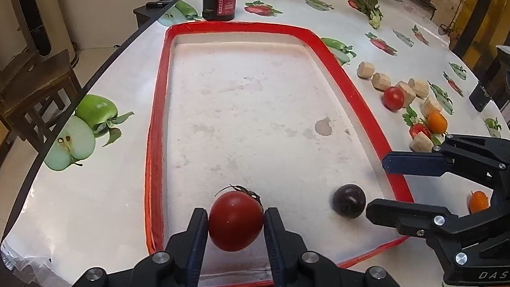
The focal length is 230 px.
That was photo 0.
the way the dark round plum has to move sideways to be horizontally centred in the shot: left.
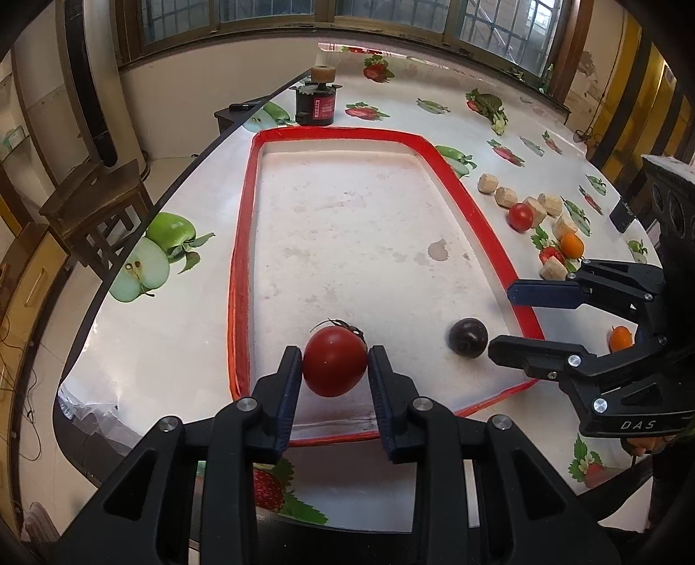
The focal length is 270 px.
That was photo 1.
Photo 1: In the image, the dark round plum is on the right.
